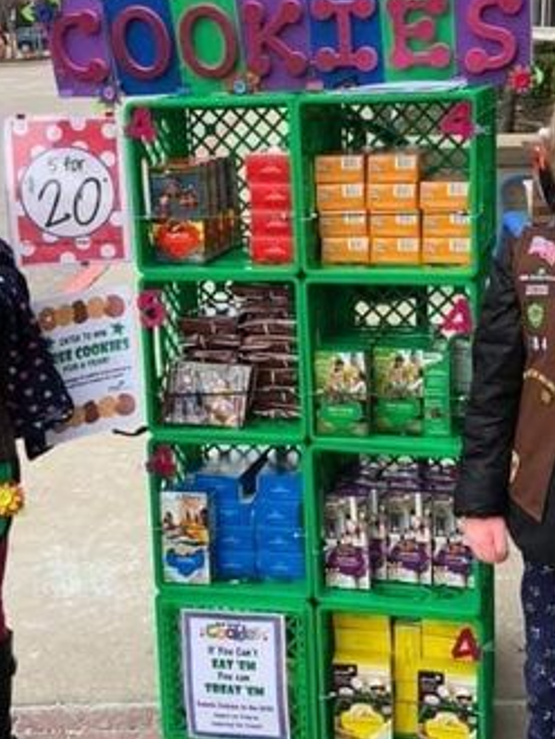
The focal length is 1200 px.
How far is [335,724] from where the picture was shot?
3277 mm

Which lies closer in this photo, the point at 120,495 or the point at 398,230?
the point at 398,230

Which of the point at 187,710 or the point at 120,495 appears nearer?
the point at 187,710

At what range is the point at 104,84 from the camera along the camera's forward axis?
3.00 meters

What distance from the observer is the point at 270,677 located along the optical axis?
321 cm

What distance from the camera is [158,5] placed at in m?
2.91

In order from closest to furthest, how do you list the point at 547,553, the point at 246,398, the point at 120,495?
the point at 547,553
the point at 246,398
the point at 120,495

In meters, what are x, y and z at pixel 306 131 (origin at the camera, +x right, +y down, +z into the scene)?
(0.07, -0.58, 2.92)

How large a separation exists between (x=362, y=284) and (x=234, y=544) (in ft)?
2.60

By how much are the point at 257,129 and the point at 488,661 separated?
1561mm

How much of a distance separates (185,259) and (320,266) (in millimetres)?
354

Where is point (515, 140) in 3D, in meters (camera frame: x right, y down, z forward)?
(2.60, -2.51, 13.03)

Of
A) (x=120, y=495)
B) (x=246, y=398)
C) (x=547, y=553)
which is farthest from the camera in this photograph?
(x=120, y=495)

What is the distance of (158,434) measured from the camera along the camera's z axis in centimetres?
315

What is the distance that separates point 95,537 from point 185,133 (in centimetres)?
198

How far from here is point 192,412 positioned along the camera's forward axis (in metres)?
3.15

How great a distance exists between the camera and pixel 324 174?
116 inches

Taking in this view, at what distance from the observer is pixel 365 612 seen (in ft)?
10.4

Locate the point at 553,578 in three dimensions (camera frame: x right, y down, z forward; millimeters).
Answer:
(626, 473, 2724)

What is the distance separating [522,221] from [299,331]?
63 cm

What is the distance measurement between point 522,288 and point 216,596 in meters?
1.23

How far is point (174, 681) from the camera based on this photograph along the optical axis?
3294 mm

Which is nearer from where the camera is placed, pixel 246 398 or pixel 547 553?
pixel 547 553
